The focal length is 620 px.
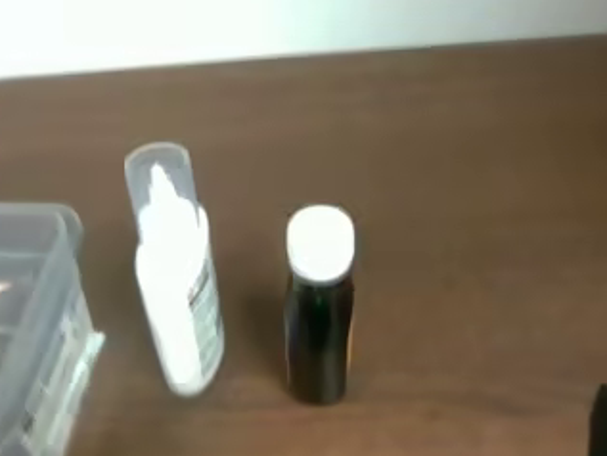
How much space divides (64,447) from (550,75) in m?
0.518

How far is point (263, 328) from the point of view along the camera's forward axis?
1.255ft

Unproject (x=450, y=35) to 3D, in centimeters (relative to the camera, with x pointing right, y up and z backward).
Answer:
(14.9, 19.7, -64.5)

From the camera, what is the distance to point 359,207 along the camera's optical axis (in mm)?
463

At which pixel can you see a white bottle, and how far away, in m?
(175,269), 0.284 m

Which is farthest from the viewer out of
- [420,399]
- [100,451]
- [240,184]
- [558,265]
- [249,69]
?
[249,69]

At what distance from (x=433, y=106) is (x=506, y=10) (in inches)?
6.13

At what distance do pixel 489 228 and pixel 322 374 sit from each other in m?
0.186

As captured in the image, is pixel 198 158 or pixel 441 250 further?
pixel 198 158

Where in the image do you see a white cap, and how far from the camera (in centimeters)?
(320, 244), 27.8 centimeters

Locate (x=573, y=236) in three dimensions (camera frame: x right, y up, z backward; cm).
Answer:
(18.0, -0.5, -43.7)

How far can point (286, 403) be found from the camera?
1.130 ft

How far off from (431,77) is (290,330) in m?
0.371

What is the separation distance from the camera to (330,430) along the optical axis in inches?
13.11

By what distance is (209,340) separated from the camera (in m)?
0.329

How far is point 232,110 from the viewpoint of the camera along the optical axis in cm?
56.9

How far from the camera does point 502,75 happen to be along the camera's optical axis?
23.58 inches

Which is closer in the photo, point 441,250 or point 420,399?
point 420,399

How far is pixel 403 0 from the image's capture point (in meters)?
0.617
